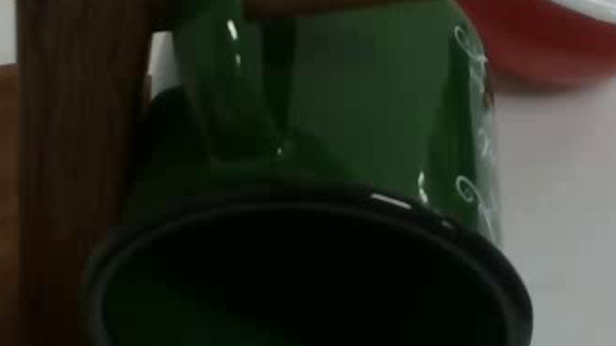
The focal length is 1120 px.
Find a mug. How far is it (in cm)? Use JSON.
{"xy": [304, 261], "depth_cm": 30.5}
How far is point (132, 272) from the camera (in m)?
0.26
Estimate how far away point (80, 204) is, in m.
0.26
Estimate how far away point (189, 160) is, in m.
0.22
